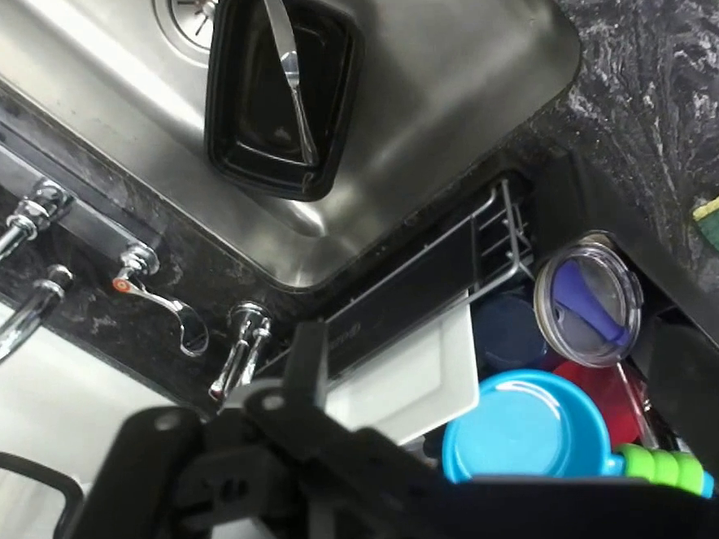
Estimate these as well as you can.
**Question:** Which one is more in the foreground, the point at (x=145, y=20) or the point at (x=109, y=493)?
**Answer:** the point at (x=109, y=493)

**Question:** what is distance of the point at (x=557, y=321) to the camera
**Answer:** 40 cm

**Question:** Work out how far the point at (x=595, y=371) is from the point at (x=557, y=321).
**Answer:** 7 cm

